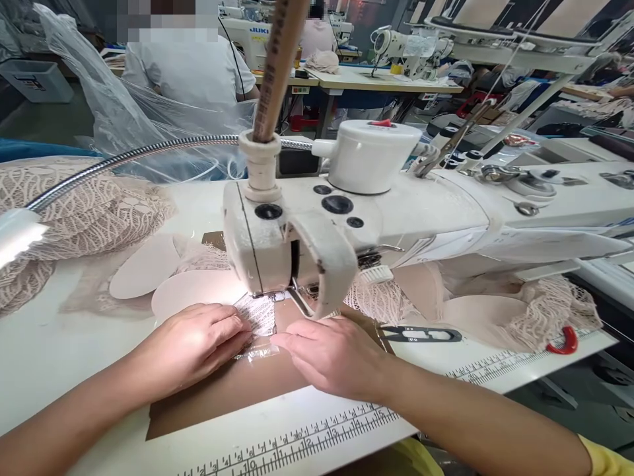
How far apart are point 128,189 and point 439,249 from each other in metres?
0.415

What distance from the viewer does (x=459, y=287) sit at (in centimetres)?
33.6

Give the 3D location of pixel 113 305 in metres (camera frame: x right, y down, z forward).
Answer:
(-0.242, 0.105, 0.224)

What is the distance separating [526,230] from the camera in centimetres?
15.2

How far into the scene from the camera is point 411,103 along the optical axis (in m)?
1.637

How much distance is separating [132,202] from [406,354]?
464 mm

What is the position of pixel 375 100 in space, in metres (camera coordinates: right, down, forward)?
(0.434, -1.363, 1.588)

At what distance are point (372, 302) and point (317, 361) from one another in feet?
0.394

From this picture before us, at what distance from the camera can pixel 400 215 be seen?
117 mm

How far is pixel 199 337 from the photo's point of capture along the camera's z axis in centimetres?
17.2

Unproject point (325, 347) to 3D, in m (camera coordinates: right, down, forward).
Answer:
(0.008, 0.133, 0.190)

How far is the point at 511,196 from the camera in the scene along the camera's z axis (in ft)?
0.490

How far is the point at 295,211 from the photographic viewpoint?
10.2cm

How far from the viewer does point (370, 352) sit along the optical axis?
0.204 meters

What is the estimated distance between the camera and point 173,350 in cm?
16.3
